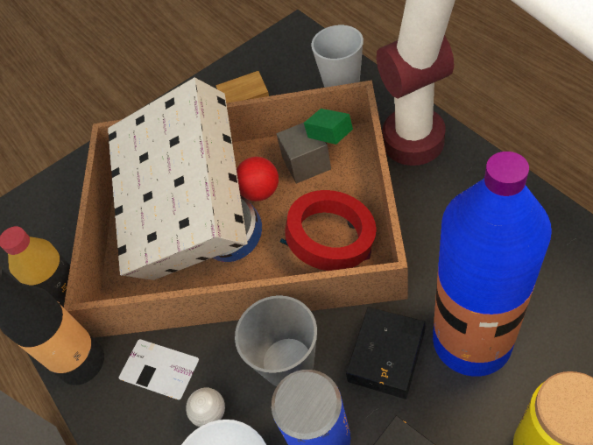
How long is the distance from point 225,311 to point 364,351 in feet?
0.573

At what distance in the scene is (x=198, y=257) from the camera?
0.764 m

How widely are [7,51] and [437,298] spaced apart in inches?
83.93

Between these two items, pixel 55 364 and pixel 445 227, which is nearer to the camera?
pixel 445 227

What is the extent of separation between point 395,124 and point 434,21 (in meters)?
0.219

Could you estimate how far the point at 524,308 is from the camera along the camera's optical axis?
1.945 feet

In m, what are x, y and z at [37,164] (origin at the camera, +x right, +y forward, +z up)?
(-0.791, 1.928, 0.178)

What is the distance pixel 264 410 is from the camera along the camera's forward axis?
71.3cm

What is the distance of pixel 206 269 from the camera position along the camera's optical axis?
0.826 m

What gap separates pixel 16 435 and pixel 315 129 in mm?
807

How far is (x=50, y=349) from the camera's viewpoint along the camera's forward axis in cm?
68.3

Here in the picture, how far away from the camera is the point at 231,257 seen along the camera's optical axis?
79.4cm

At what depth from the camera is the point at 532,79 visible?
1.829m

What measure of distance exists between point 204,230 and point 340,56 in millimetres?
399

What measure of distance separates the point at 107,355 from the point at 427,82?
1.684ft

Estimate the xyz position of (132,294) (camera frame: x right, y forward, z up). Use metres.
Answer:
(-0.213, 0.820, -0.094)

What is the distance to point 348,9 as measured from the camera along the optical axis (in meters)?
2.124

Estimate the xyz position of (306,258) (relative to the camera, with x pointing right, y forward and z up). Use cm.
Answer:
(1.2, 76.1, -4.4)

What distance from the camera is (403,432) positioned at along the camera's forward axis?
0.609 meters
